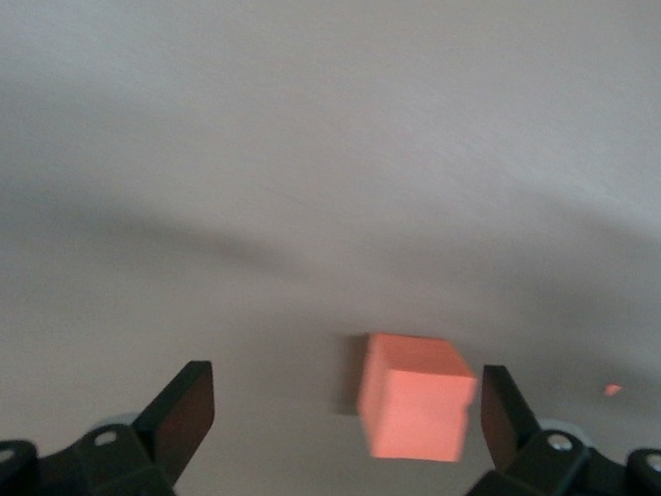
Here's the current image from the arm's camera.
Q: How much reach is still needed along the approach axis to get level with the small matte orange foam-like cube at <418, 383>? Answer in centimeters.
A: 11.8 cm
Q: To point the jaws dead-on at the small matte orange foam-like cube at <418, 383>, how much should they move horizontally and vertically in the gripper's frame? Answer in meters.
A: right 0.036 m / down 0.052 m
